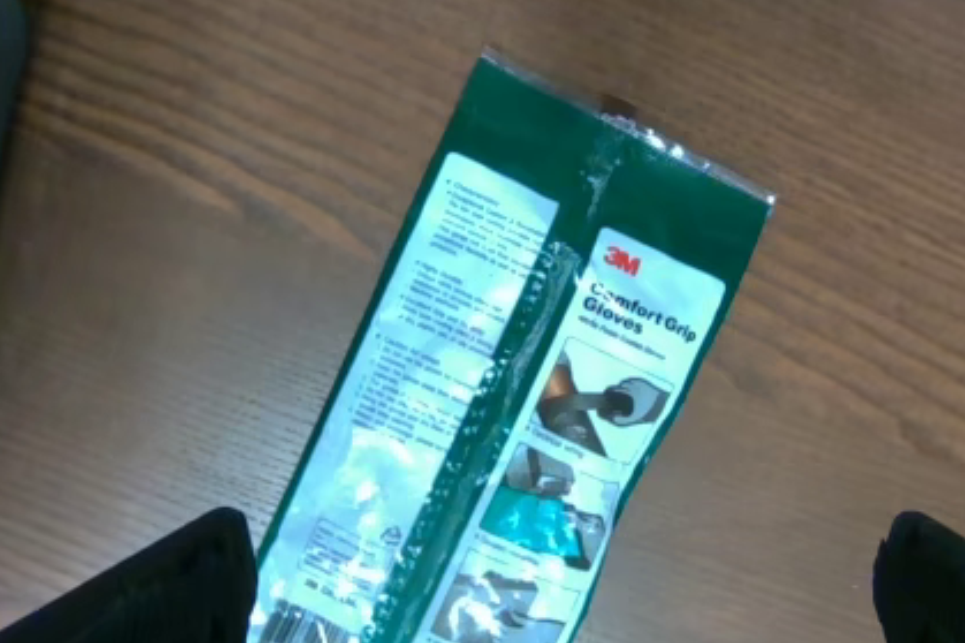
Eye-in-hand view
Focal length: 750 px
If the end effector travels 10 cm straight along where it's pointed, does it stop short of the package near (x=567, y=263)?
Options: No | Yes
Answer:
Yes
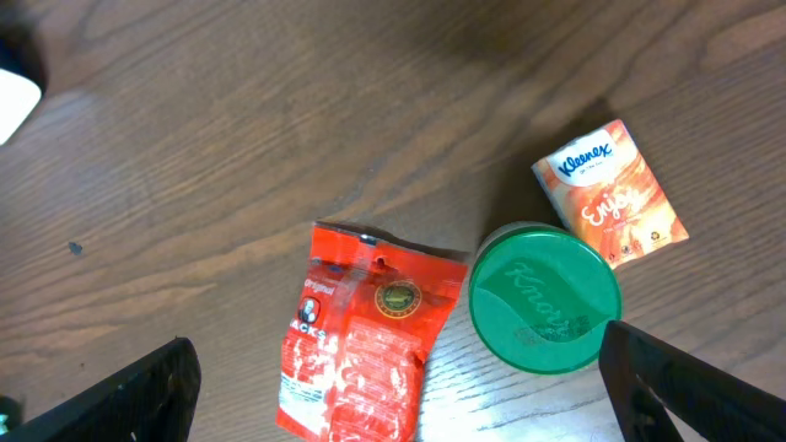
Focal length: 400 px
If the end effector travels 10 cm straight along where it's pointed, does it stop short of the green-lidded jar near (x=544, y=287)?
Options: No | Yes
Answer:
No
